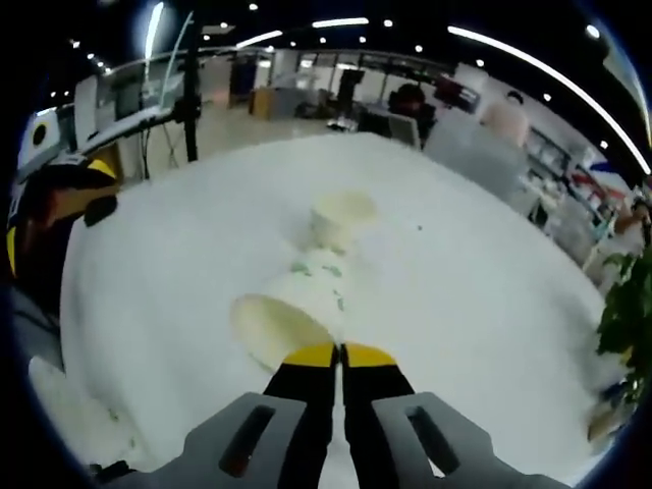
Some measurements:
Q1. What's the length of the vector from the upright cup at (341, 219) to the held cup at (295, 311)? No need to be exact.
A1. 12 cm

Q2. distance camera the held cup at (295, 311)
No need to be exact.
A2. 11 cm

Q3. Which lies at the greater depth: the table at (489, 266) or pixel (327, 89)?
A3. pixel (327, 89)

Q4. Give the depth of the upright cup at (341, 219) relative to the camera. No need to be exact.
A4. 21 cm

